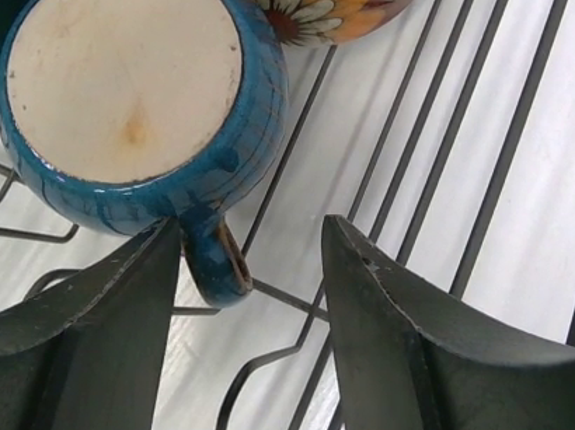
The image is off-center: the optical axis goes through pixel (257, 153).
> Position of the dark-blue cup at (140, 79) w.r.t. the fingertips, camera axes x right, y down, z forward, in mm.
(-26, -39, -10)
